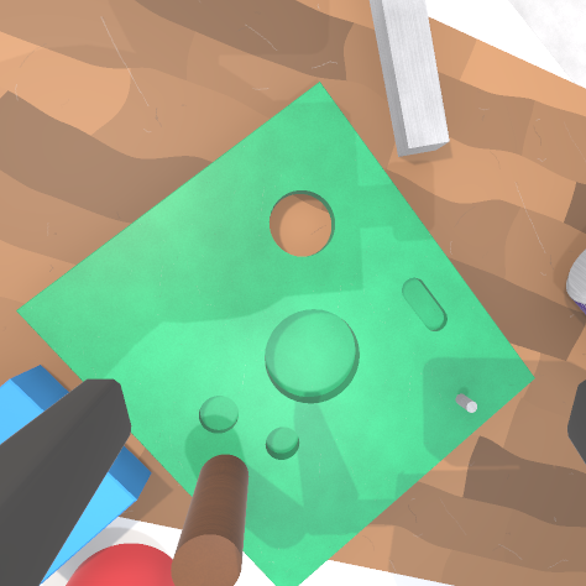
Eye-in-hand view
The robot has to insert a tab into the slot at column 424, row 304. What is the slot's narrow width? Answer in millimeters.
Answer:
14 millimeters
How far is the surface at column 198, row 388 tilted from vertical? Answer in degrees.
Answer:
90 deg
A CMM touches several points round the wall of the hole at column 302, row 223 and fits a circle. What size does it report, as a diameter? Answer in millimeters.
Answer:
34 millimeters
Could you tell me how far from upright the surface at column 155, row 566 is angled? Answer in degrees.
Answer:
1 deg
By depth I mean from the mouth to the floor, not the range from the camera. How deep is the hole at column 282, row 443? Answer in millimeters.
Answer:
8 millimeters
